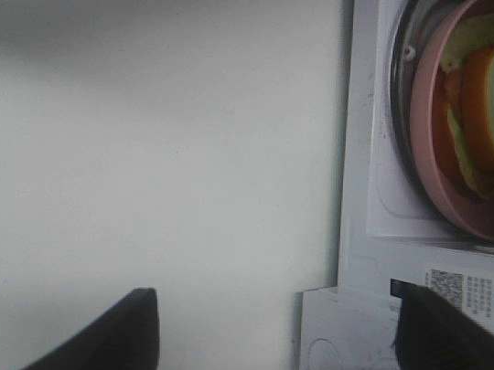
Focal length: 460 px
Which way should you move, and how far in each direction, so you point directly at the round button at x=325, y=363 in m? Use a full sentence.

Aiming the tool tip at the round button at x=325, y=363 without moving forward requires 0.036m right and 0.149m down.

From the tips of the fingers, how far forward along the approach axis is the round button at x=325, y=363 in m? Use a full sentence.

In the pointing direction, the distance still to close between the jaws and the round button at x=325, y=363 is 0.160m.

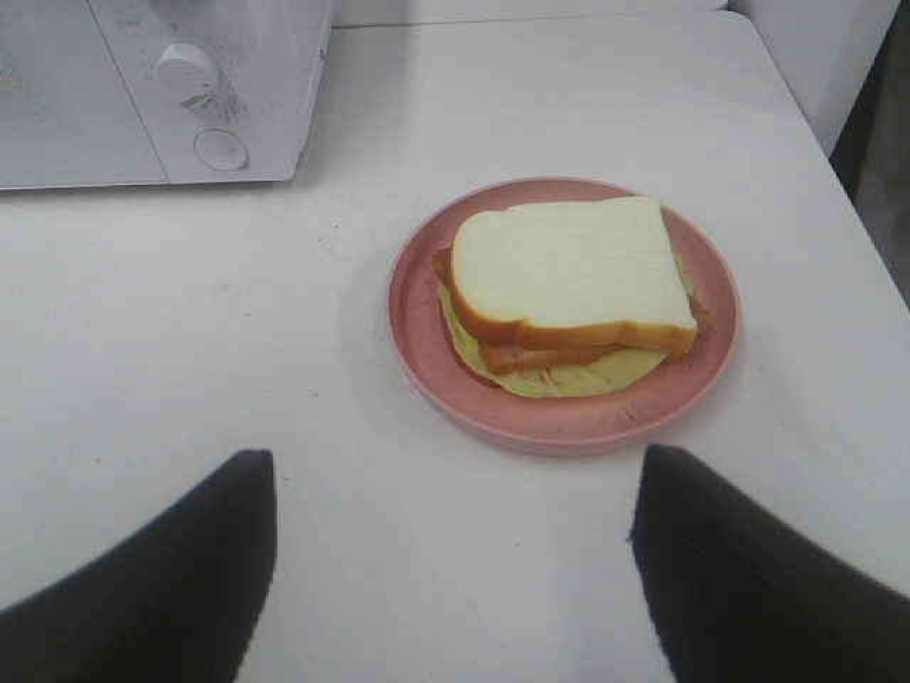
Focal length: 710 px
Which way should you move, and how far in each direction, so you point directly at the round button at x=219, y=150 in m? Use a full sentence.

Aiming the tool tip at the round button at x=219, y=150 without moving forward requires 0.157m left and 0.002m up.

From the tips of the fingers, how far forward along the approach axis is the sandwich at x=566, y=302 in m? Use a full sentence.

In the pointing direction, the distance still to close between the jaws and the sandwich at x=566, y=302 is 0.265m.

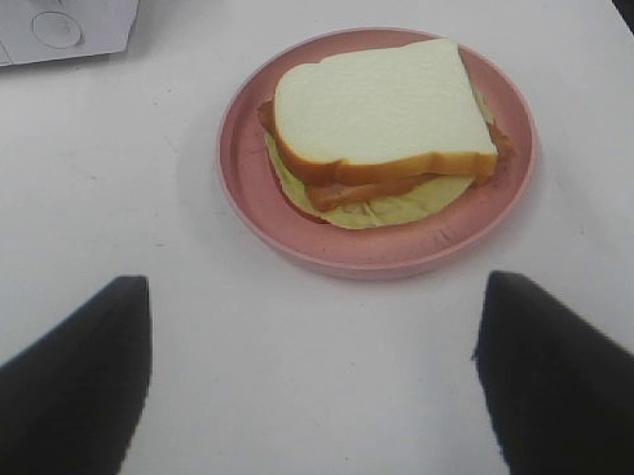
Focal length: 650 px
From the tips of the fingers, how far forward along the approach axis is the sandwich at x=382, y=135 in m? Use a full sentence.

In the pointing direction, the distance still to close between the jaws and the sandwich at x=382, y=135 is 0.271m.

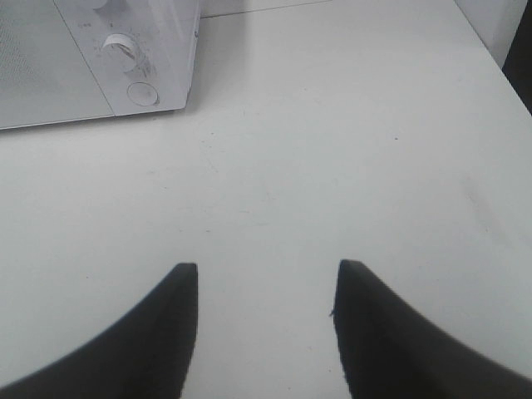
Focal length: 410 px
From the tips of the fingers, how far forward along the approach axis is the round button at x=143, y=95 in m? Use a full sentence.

In the pointing direction, the distance still to close between the jaws and the round button at x=143, y=95 is 0.416m.

